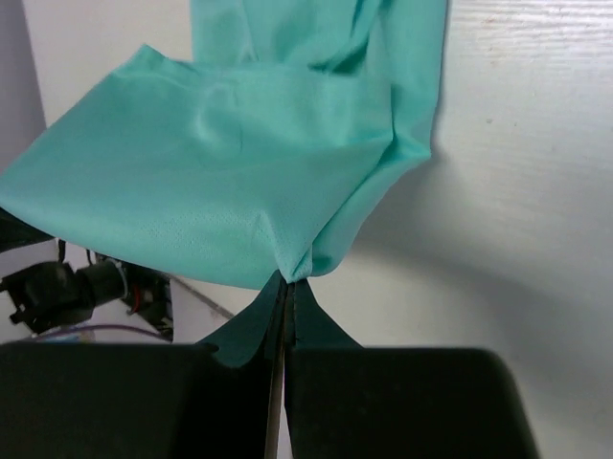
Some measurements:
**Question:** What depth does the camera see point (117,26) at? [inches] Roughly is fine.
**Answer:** approx. 17in

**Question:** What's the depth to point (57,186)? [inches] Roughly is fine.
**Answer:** approx. 8in

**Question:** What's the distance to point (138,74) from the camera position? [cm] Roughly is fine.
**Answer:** approx. 30cm

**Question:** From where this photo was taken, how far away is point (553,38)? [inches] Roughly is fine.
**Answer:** approx. 7in

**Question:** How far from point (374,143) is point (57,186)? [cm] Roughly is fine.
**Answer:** approx. 19cm

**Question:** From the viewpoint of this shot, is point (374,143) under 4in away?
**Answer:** no

